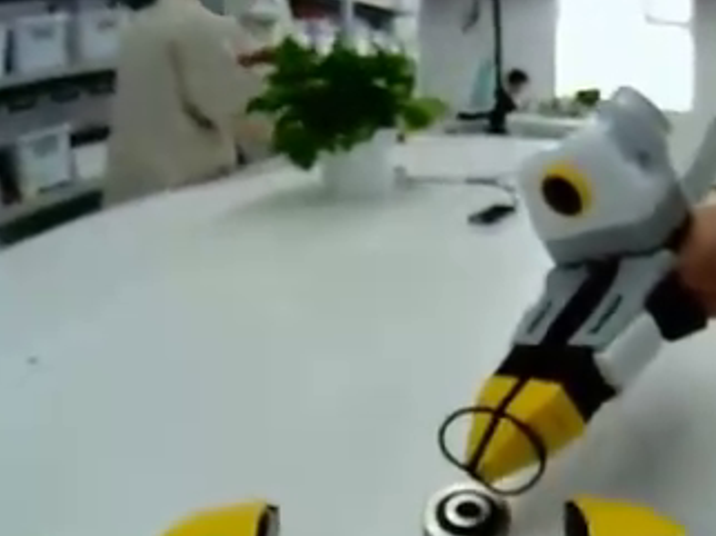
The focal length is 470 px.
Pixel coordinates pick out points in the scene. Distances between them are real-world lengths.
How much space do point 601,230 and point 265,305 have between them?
33.7cm

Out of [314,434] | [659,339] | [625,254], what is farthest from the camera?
[314,434]

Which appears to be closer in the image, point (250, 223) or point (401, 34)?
point (250, 223)

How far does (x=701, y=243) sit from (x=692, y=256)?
10 millimetres

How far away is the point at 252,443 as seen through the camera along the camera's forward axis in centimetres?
27.7

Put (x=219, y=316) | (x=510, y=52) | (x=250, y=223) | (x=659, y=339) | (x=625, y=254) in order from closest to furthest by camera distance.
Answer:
(x=659, y=339), (x=625, y=254), (x=219, y=316), (x=250, y=223), (x=510, y=52)

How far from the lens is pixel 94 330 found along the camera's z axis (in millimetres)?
439

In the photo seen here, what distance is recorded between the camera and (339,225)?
71.1 centimetres

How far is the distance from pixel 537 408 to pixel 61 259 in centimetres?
77.8

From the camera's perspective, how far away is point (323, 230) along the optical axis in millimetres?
696

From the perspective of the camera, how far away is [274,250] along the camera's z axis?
62.4cm

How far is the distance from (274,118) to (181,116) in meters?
0.470

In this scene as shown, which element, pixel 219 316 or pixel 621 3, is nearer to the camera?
pixel 219 316

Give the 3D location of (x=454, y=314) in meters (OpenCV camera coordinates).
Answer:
(0.087, 0.042, 0.419)

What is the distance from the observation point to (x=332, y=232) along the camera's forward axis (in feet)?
2.243

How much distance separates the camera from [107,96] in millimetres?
2315

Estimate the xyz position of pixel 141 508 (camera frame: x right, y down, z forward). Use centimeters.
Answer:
(-12.8, 13.3, 22.4)

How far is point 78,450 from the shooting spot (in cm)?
26.8

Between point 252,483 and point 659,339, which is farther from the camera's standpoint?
point 252,483

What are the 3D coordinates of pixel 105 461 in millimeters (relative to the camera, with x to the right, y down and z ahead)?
(-168, 122, 259)

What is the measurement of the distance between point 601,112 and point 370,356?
0.242 meters

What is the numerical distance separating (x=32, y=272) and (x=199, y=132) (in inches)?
25.93

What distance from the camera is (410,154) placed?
4.439ft
